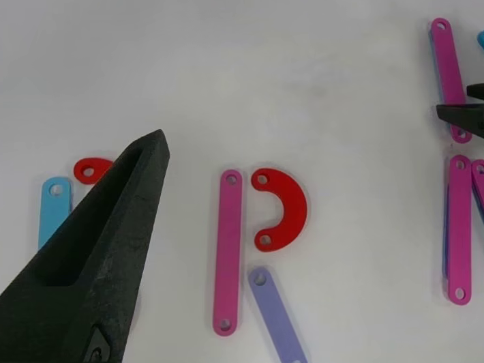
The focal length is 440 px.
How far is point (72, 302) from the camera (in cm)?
7.3
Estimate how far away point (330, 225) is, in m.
0.37
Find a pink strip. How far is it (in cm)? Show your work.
Position in the image: (228, 265)
Opposite edges: (224, 336), (232, 170)
Span in the image = √((232 - 224)² + (336 - 170)²) = 166 px
Real span ≈ 12.9 cm
Depth = focal length × real span / span in the image = 440 × 12.9 / 166 = 34.2 cm
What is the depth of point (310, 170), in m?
0.38
